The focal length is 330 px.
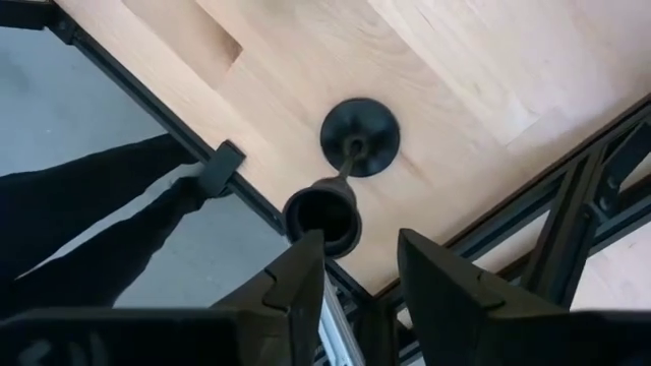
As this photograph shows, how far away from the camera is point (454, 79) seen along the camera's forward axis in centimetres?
25.4

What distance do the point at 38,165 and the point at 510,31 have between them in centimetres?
177.0

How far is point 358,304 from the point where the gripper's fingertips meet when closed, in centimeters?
25.3

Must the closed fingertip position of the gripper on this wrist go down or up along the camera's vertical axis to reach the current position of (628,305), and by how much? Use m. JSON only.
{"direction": "down", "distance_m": 0.088}

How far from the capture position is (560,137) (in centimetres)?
25.4

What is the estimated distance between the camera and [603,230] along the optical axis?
0.252 meters

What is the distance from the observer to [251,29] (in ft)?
0.883

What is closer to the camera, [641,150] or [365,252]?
[641,150]

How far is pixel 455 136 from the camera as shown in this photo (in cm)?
26.9

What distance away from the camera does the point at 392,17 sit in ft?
0.810

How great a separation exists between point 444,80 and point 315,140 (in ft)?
0.380

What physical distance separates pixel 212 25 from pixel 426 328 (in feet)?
0.931

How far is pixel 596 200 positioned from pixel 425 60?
15.0cm

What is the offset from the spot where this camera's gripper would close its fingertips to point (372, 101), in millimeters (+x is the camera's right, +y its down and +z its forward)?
(27, -86, 159)

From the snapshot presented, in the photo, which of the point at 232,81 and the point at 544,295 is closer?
the point at 544,295

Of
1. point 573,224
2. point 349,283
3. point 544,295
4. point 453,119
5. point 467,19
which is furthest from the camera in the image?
point 349,283

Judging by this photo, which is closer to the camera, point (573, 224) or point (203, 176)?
point (573, 224)

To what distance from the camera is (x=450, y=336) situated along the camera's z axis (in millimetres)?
69

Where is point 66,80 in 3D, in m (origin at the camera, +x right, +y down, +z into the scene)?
(-0.965, -0.384, 1.202)

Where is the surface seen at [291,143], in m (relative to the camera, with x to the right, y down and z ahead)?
(-0.032, -0.037, 0.298)

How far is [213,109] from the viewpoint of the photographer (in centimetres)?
30.0

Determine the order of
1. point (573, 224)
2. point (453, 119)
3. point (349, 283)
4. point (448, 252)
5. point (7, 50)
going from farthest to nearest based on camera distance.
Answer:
point (7, 50) → point (349, 283) → point (453, 119) → point (573, 224) → point (448, 252)

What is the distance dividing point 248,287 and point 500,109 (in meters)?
0.255

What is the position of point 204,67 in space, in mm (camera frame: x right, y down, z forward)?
(-108, -103, 288)

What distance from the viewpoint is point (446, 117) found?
0.870 ft

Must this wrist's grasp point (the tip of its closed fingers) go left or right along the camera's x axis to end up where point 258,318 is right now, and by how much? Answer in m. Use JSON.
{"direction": "left", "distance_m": 0.019}

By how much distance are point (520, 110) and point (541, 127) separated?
2.2 cm
